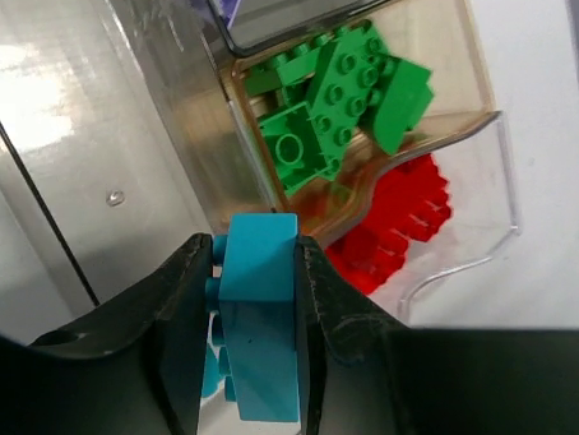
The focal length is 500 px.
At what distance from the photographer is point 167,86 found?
22.0 cm

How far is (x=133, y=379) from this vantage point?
0.067 metres

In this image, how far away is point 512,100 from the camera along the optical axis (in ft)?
1.397

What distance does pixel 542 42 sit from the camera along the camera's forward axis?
45.6 cm

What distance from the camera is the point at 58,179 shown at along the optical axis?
0.205 metres

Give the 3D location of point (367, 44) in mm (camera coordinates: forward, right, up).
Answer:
(272, 43, 96)

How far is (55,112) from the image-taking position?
0.665 ft

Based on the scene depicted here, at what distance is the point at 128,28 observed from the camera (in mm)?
216

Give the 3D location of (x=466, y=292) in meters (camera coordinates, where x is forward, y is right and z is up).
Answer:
(0.391, 0.135, -0.057)

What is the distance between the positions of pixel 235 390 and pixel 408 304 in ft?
0.706

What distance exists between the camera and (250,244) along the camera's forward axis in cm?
14.0

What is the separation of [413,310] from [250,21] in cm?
22.0

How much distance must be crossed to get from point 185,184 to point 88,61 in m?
0.070

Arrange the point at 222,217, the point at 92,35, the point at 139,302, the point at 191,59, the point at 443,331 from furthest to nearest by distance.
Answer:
1. the point at 222,217
2. the point at 92,35
3. the point at 191,59
4. the point at 139,302
5. the point at 443,331

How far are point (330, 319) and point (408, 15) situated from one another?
0.839 feet

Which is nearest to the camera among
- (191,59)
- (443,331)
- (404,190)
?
(443,331)

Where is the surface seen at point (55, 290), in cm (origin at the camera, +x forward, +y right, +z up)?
(20.7, -9.8, -3.0)

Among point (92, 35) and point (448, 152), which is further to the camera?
point (448, 152)

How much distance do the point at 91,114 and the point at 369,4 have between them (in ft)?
0.465

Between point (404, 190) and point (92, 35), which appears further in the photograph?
point (404, 190)

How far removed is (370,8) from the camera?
0.793 feet

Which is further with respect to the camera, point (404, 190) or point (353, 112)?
point (404, 190)

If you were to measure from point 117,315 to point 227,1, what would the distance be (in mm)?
179
